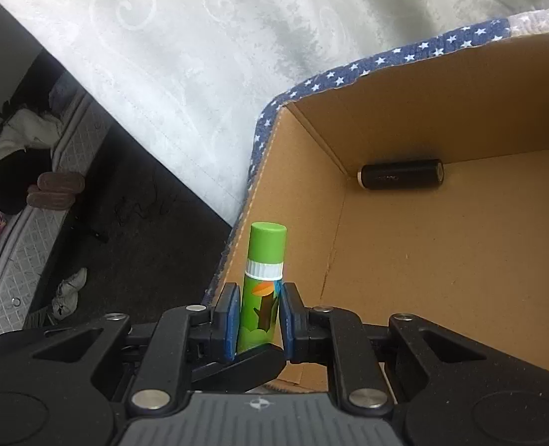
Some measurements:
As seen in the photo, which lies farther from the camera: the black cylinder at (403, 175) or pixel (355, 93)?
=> Farther: the black cylinder at (403, 175)
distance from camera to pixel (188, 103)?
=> About 41.9 cm from the camera.
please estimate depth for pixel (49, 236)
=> Roughly 155.1 cm from the viewpoint.
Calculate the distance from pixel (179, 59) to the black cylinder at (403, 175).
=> About 28.7 cm apart.
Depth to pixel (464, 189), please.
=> Roughly 27.5 cm.
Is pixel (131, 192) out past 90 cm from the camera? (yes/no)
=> yes
